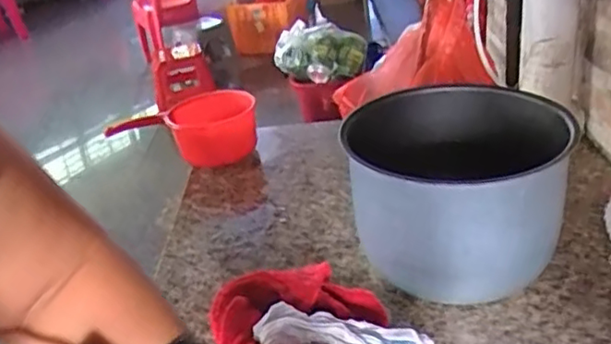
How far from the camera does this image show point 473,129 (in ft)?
2.449

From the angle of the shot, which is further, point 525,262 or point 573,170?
point 573,170

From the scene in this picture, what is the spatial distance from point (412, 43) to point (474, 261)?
656 mm

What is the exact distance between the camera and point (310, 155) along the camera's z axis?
3.304ft

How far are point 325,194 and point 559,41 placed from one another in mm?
392

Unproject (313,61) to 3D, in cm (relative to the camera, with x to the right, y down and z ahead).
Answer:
(1.9, -26.7, 153.8)

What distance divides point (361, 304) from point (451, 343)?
95 millimetres

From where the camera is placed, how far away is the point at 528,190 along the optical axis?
55.0 centimetres

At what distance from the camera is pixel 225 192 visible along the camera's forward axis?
913mm

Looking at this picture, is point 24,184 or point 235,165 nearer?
point 24,184

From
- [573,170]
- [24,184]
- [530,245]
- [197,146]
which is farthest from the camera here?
[197,146]

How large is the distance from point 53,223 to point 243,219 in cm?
49.9

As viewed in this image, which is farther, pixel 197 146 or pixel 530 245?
pixel 197 146

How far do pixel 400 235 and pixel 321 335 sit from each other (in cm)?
12.1

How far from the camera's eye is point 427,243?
0.603 m

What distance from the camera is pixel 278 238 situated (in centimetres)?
79.7

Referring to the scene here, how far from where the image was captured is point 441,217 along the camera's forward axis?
57.6cm

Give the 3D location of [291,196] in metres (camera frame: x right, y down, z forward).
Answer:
(-0.020, 0.034, 0.881)

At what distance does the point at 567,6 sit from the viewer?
856mm

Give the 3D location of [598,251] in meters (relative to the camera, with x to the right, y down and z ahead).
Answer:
(0.321, 0.087, 0.696)

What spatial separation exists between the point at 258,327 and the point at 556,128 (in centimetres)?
37.4

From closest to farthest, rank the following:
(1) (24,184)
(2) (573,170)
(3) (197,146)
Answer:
(1) (24,184)
(2) (573,170)
(3) (197,146)

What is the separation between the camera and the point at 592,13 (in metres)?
0.857
